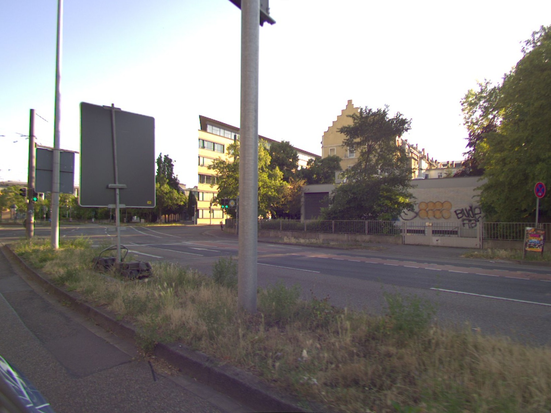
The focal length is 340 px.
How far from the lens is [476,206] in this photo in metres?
28.4

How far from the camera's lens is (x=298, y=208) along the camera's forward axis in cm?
3684

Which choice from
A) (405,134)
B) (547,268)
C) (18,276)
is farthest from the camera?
(405,134)

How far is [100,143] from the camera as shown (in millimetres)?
7034

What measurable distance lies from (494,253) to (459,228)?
1590 cm

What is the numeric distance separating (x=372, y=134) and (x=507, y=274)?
550 inches

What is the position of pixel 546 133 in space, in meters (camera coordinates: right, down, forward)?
(12.48, -3.29, 15.41)

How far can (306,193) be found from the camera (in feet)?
124

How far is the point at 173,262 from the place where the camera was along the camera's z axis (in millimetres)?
11671

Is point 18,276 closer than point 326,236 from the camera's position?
Yes

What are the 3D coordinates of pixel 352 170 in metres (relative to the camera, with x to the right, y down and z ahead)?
(5.07, -2.29, 22.25)

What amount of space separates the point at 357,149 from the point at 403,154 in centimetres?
297

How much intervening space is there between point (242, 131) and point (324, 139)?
64.5 meters

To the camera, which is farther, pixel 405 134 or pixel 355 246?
pixel 405 134

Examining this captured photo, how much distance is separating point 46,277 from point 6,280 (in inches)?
68.4

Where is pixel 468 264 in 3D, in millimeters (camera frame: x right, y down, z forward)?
(6814, 2007, 11911)

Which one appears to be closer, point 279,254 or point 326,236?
point 279,254

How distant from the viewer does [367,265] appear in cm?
1139

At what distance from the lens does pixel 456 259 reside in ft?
46.6

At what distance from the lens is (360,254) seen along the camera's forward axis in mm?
16307

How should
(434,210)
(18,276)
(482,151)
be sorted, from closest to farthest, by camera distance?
(18,276)
(434,210)
(482,151)

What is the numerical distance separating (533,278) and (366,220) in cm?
1397

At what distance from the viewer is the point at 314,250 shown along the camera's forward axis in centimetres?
1828
